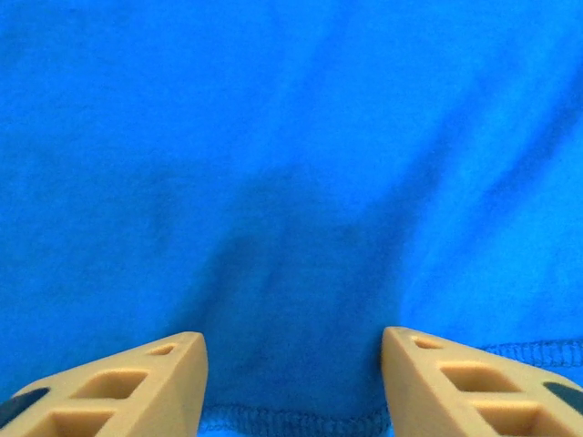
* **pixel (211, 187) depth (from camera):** 9.6 centimeters.
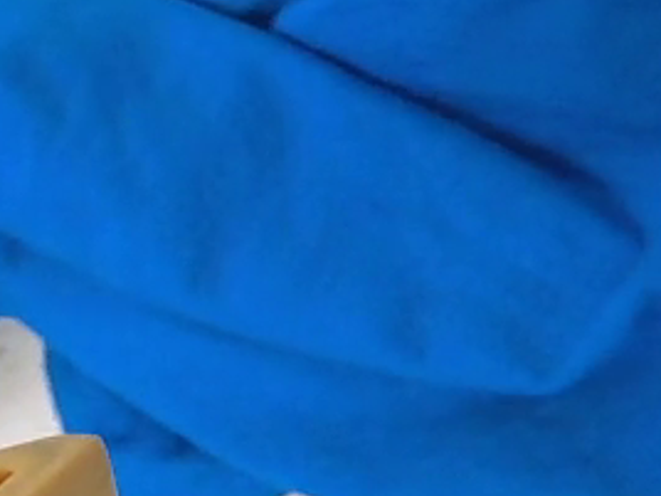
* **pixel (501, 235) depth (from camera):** 21.6 centimeters.
